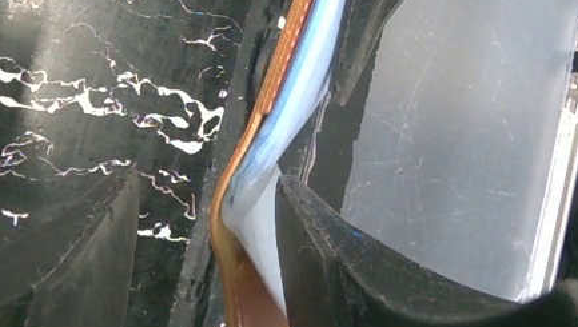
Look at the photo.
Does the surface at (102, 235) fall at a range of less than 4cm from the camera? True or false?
false

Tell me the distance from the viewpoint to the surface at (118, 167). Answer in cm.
about 37.5cm

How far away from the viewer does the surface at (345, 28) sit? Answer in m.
about 0.157m

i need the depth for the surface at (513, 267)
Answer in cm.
about 77.1cm

